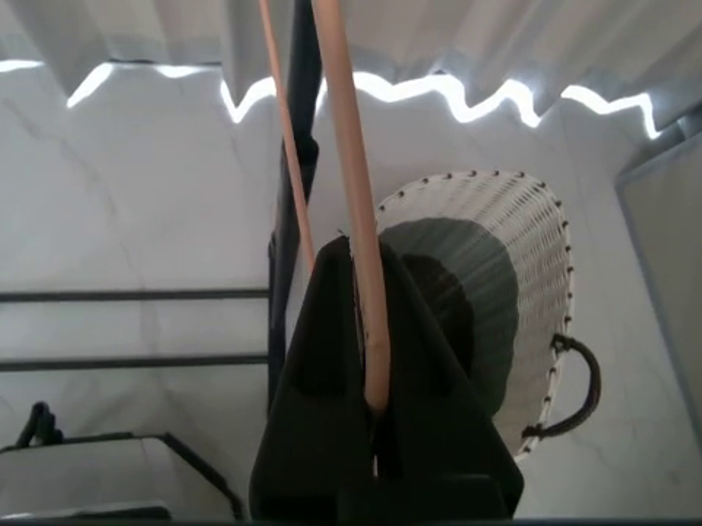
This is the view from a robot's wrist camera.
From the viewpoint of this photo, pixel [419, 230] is 86.5 cm away.
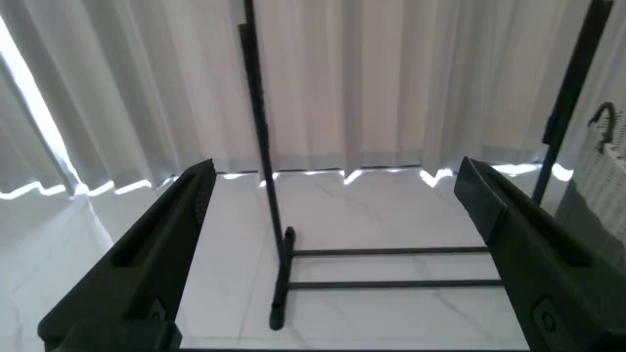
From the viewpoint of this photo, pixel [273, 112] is 143.9 cm away.
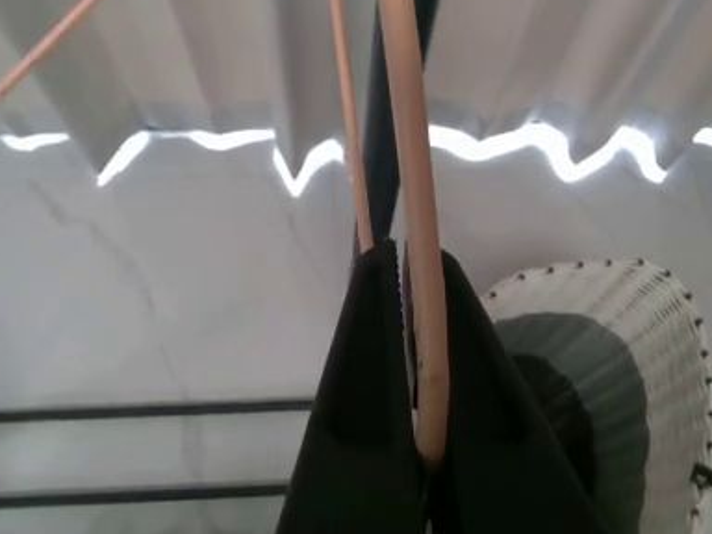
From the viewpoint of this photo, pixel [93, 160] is 118.6 cm away.
